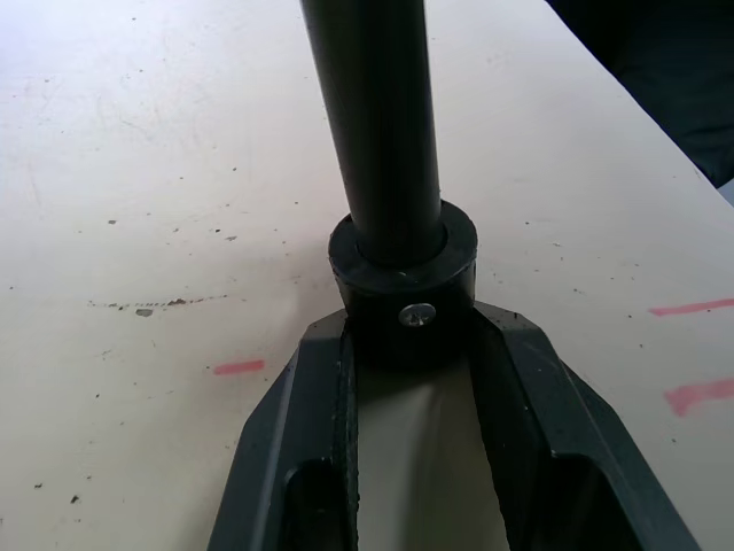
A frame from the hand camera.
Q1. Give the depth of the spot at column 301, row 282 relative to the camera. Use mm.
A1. 117

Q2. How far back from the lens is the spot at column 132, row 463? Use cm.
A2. 9.1

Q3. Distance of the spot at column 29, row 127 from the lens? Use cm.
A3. 17.2

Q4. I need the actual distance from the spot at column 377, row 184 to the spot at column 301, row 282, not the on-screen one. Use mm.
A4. 54

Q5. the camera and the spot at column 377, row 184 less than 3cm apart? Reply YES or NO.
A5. NO

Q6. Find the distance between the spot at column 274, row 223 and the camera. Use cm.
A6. 13.2

